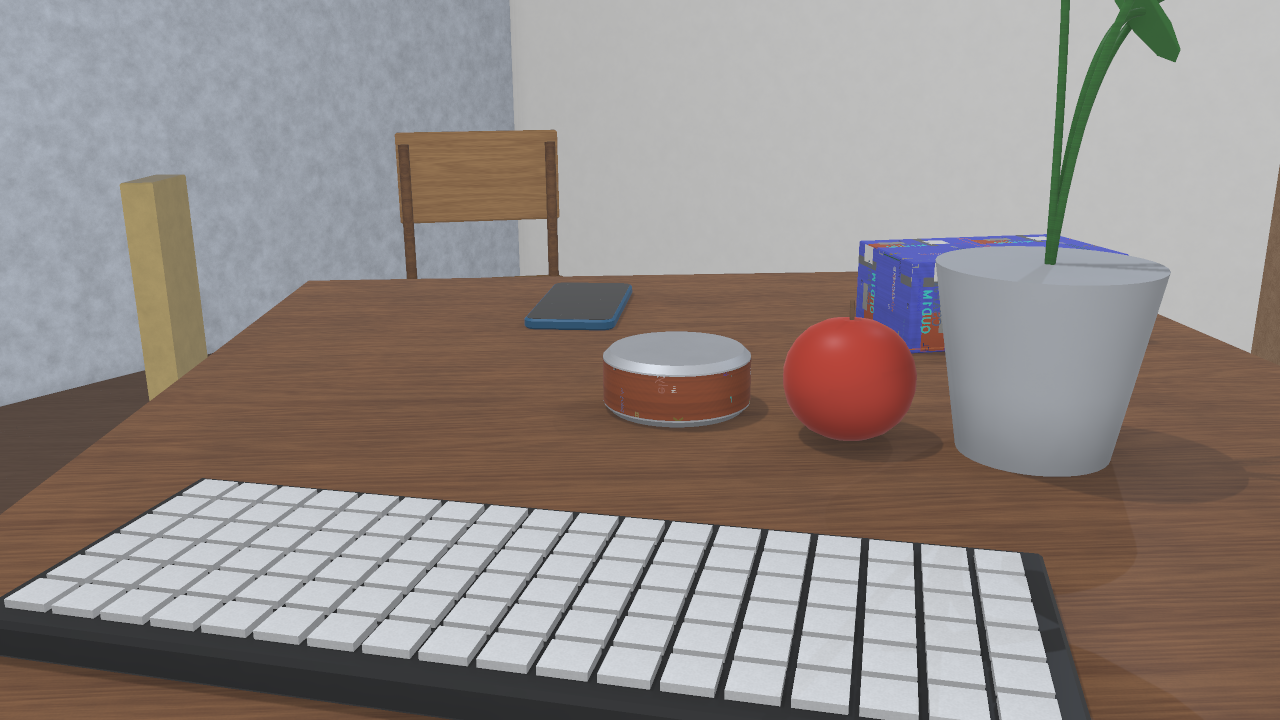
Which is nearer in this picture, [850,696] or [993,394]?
[850,696]

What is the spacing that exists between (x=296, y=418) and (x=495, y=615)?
29.5 cm

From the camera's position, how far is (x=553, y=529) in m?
0.409

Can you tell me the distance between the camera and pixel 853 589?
35.9 cm

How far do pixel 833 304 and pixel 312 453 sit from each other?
476 millimetres

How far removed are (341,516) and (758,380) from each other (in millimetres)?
312

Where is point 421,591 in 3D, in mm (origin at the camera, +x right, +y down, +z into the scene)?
(-75, 80, 362)

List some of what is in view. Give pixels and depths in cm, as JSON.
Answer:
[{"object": "keyboard", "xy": [547, 613], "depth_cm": 34.4}]

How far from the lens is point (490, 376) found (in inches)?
26.47

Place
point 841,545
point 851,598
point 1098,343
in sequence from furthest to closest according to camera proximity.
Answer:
point 1098,343, point 841,545, point 851,598

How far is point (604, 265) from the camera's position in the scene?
16.447 feet

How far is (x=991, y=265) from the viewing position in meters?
0.508

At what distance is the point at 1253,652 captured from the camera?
13.78 inches

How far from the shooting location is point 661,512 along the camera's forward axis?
1.522 ft

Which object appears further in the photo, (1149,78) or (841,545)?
(1149,78)

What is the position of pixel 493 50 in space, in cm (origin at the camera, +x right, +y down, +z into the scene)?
(-68.8, -145.3, 492.4)

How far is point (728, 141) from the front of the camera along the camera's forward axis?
4500mm

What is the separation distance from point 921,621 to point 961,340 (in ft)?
0.649
